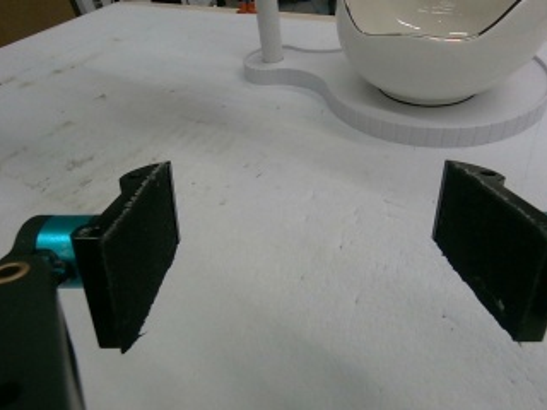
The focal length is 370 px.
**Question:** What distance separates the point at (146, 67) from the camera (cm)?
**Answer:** Depth: 40.9 cm.

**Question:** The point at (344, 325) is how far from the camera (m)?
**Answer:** Roughly 0.165 m from the viewpoint.

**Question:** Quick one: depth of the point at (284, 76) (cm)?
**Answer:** The camera is 33.4 cm from the point at (284, 76).

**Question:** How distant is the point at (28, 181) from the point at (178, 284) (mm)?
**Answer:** That's roughly 168 mm.

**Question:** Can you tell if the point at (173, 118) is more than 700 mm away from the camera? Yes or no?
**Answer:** No

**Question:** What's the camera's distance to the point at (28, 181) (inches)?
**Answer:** Its depth is about 10.8 in.

